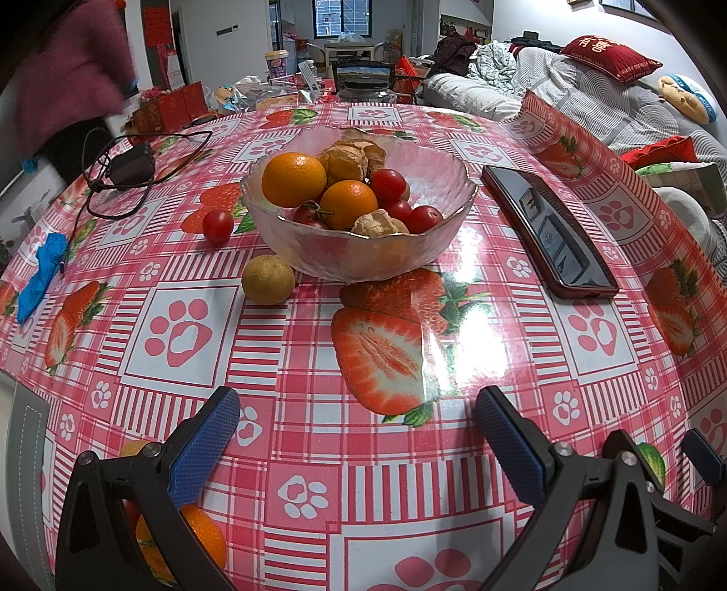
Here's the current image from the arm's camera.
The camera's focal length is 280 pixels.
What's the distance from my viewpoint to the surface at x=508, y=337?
Around 12.7 centimeters.

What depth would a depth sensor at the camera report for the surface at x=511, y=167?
Estimated at 25.1 centimeters.

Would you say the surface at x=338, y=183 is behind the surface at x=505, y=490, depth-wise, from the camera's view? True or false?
True.

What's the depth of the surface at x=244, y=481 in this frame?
Roughly 8.9 centimeters.

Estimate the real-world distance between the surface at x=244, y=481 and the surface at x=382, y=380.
That's roughly 7.2 centimeters.

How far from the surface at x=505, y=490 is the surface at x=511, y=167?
Around 31.1 centimeters, point to point.

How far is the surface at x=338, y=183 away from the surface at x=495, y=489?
approx 16.3 centimeters

